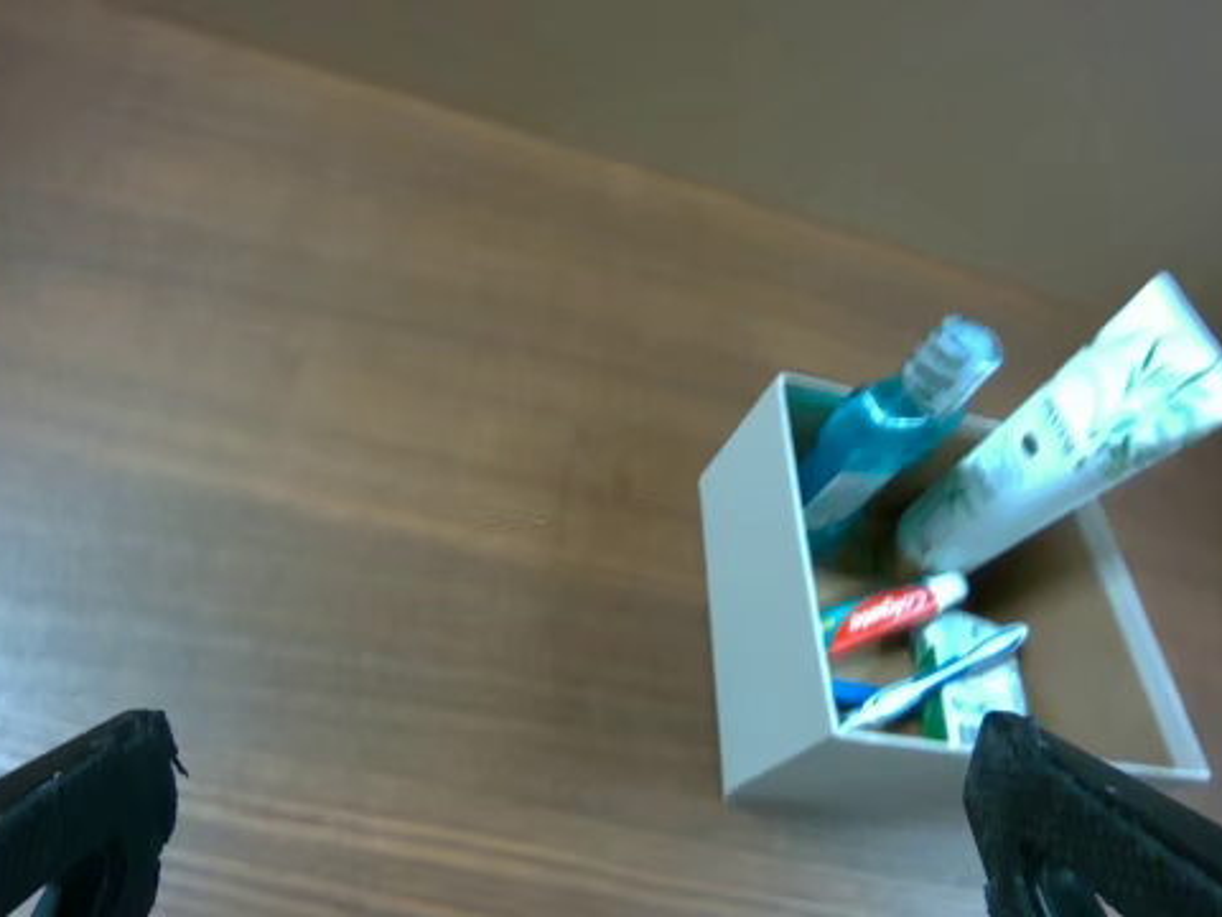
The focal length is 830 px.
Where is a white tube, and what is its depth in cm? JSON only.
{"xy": [1149, 390], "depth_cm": 35.7}
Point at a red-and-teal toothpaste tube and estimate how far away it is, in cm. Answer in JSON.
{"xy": [877, 615], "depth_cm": 44.1}
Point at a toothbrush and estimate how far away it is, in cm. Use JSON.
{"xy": [907, 691], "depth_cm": 42.4}
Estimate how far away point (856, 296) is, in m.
0.655
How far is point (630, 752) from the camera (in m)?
0.392
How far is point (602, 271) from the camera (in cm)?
58.4
